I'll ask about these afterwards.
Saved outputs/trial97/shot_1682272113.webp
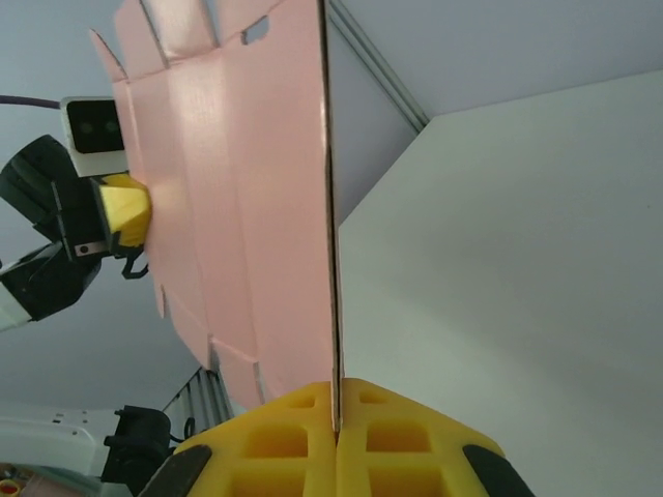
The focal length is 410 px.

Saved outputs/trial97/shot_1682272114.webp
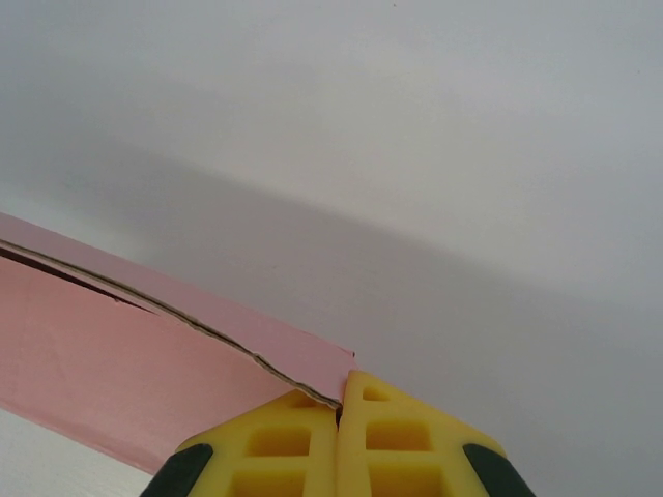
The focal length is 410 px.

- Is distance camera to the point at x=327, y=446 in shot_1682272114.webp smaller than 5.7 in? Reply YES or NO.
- YES
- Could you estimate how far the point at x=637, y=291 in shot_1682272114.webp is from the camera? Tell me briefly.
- Somewhere near 8.3 in.
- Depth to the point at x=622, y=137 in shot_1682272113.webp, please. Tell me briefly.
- Estimated at 17.8 in.
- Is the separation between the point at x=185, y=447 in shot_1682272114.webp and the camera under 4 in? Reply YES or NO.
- YES
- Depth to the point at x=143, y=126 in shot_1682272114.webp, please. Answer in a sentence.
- I'd estimate 10.8 in.
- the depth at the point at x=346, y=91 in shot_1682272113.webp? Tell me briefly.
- Somewhere near 33.8 in.
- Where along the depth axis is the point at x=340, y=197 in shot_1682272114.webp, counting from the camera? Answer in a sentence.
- I'd estimate 9.6 in.
